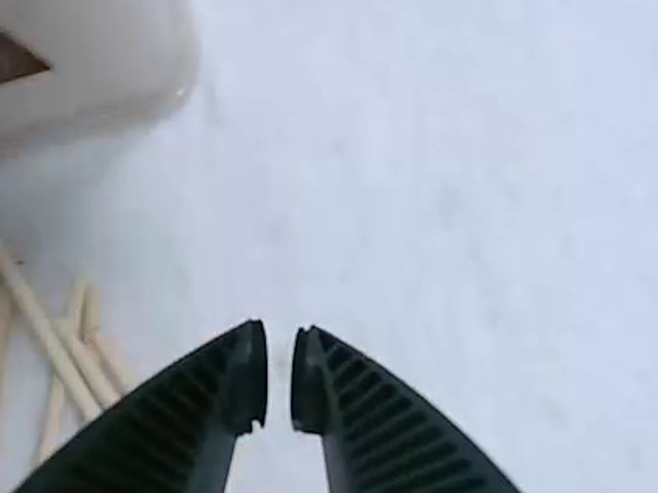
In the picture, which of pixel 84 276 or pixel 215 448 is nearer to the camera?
pixel 215 448

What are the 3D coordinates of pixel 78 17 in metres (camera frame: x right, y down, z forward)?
(-0.052, -0.047, 0.146)

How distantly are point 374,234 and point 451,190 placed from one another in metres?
0.028

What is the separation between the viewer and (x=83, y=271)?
0.727 feet

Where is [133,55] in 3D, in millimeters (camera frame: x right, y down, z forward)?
(-50, -49, 181)

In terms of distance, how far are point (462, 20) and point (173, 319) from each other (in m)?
0.132

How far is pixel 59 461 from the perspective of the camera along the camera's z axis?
0.306ft

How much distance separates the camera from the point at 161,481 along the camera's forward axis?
0.091 meters

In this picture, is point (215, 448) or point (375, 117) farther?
point (375, 117)

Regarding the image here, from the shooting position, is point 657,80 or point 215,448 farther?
point 657,80

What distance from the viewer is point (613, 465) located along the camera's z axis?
221mm

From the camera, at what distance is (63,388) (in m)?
0.220

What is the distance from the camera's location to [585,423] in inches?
8.72

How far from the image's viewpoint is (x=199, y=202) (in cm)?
22.3

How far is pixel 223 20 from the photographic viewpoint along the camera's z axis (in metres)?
0.225

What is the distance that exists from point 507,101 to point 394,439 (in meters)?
0.151

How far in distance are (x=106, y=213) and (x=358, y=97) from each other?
8.9 centimetres

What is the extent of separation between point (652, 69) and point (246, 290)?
5.77 inches

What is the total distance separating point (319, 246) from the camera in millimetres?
223

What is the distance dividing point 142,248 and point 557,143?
5.36 inches

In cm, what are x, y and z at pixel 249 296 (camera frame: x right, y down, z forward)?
(-2.5, 1.6, 22.2)
